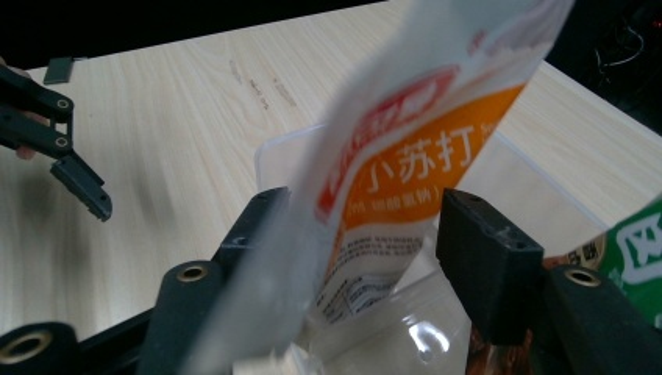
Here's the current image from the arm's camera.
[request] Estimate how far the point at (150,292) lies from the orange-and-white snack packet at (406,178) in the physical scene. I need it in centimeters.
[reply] 18.8
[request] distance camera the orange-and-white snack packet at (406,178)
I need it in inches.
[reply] 4.5
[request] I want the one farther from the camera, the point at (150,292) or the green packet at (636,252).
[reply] point at (150,292)
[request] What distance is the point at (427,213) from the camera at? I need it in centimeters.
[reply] 10.9
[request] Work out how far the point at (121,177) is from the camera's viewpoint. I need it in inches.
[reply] 10.7
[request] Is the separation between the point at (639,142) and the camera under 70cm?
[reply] yes
